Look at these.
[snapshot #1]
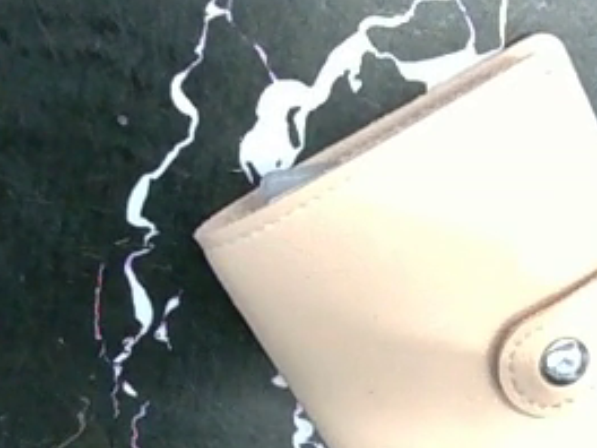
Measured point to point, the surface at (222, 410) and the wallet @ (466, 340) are 6 cm apart.
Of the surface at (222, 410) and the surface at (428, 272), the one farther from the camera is the surface at (222, 410).
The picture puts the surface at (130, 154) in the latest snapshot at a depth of 19 cm.
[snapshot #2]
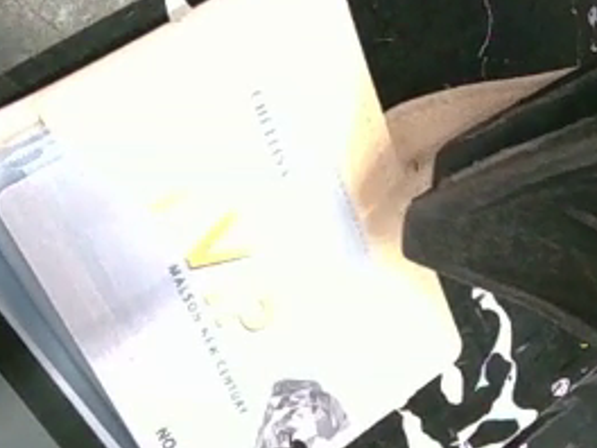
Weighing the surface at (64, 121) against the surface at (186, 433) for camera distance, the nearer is the surface at (64, 121).
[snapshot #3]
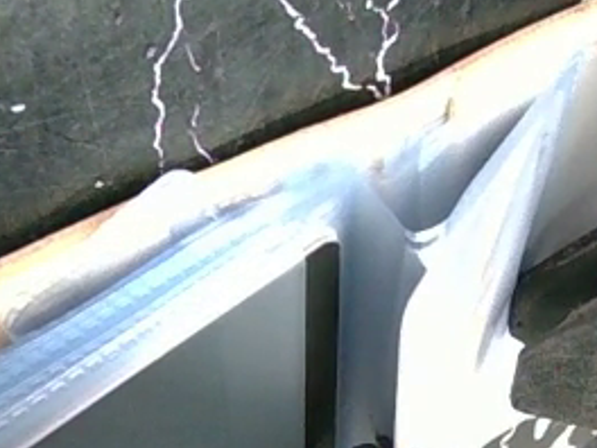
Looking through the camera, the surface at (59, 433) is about 11 cm away.
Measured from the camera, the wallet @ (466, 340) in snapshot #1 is 18 cm away.
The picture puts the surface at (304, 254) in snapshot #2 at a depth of 20 cm.
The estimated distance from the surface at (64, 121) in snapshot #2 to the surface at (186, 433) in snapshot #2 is 7 cm.
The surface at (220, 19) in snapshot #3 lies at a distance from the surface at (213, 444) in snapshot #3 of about 6 cm.
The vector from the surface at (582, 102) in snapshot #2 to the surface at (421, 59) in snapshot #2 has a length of 4 cm.
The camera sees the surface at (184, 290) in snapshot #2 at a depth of 19 cm.
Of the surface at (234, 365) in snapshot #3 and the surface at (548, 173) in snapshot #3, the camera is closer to the surface at (234, 365) in snapshot #3.
